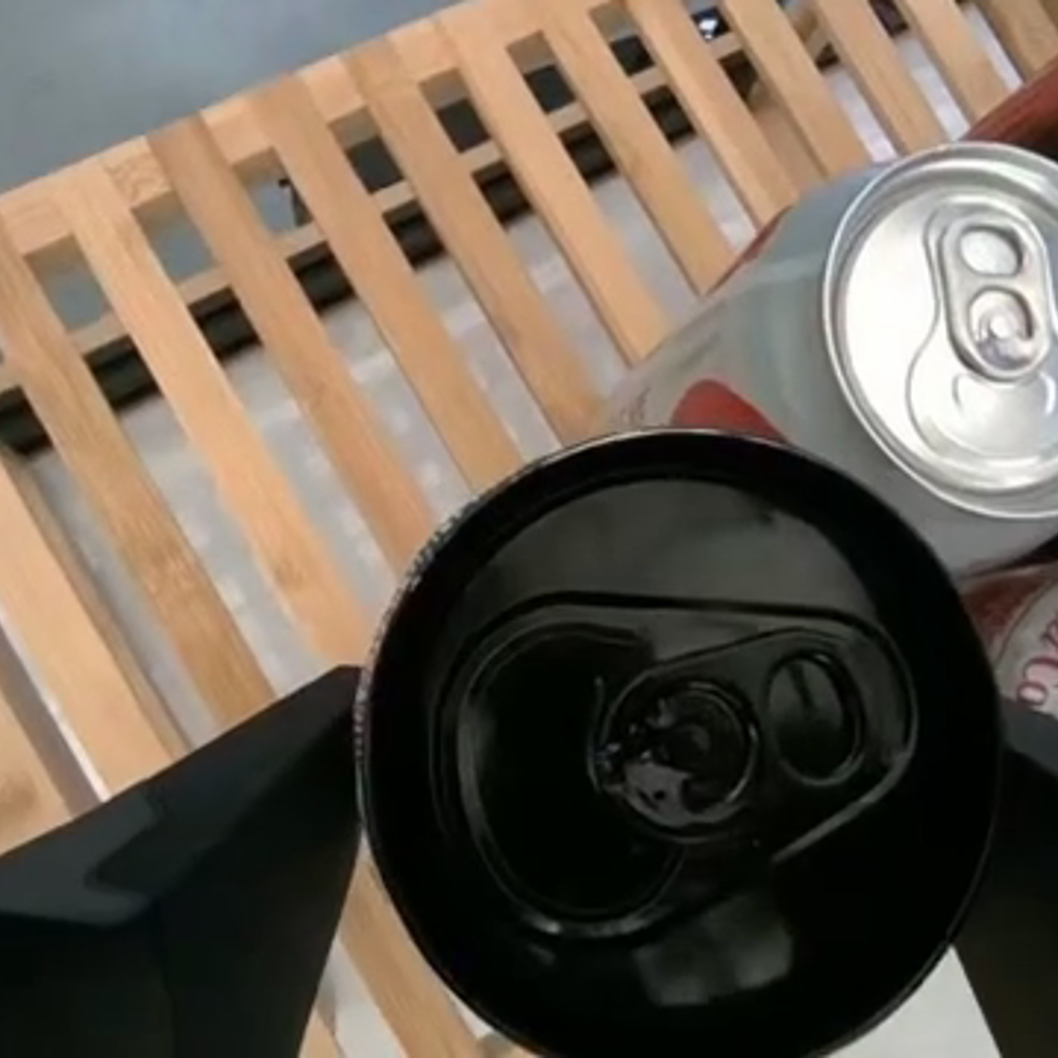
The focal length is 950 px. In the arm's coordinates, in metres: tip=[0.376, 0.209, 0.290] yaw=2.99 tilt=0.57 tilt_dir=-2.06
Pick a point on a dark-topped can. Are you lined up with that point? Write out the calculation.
Dark-topped can: at (671, 736)
Where the gripper would land: (619, 706)
Gap right in the image ≈ -0.003 m
Gap up in the image ≈ -0.003 m
Image right, in the arm's axes = (cos(yaw), sin(yaw)) = (cos(2.99), sin(2.99)) = (-0.989, 0.151)
Image up, in the arm's axes = (-sin(yaw), cos(yaw)) = (-0.151, -0.989)
Move = gap right × image right + gap up × image up = -0.003 × (-0.989, 0.151) + (-0.003) × (-0.151, -0.989) = (0.003, 0.003) m
Target = tip + move = (0.376, 0.209) + (0.003, 0.003) = (0.379, 0.212) m
Distance to move = √(0.003² + 0.003²) = 0.004 m
Lined up (within 0.02 m)? 0.004 < 0.02, so yes
